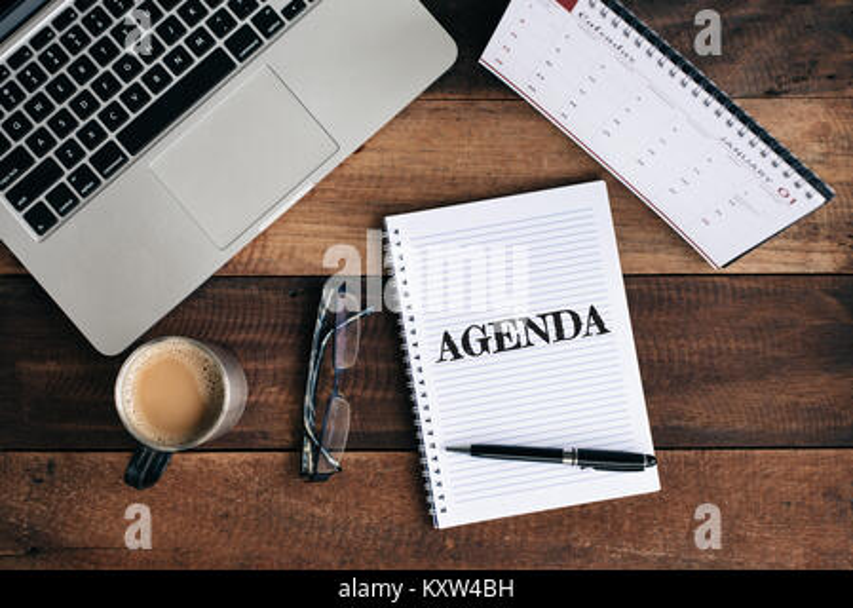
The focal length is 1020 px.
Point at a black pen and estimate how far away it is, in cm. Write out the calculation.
Location: (563, 456)
Edge pixels: (447, 449), (656, 464)
Size in the image = sqrt((656 - 447)^2 + (464 - 449)^2) = 210 px
True size ≈ 14.1 cm
Distance = focal length * true size / size in the image = 1020 * 14.1 / 210 = 68.5 cm
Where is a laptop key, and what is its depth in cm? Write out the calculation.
Location: (175, 101)
Edge pixels: (124, 147), (228, 57)
Size in the image = sqrt((228 - 124)^2 + (147 - 57)^2) = 138 px
True size ≈ 8.9 cm
Distance = focal length * true size / size in the image = 1020 * 8.9 / 138 = 65.8 cm
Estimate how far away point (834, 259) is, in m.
0.709
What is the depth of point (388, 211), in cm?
70.6
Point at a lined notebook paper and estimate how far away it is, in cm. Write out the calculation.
Location: (519, 350)
Edge pixels: (504, 198), (538, 510)
Size in the image = sqrt((538 - 504)^2 + (510 - 198)^2) = 314 px
True size ≈ 21.4 cm
Distance = focal length * true size / size in the image = 1020 * 21.4 / 314 = 69.5 cm
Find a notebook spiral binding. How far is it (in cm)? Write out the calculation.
Location: (417, 379)
Edge pixels: (386, 230), (435, 515)
Size in the image = sqrt((435 - 386)^2 + (515 - 230)^2) = 289 px
True size ≈ 19.6 cm
Distance = focal length * true size / size in the image = 1020 * 19.6 / 289 = 69.2 cm
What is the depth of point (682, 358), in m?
0.710
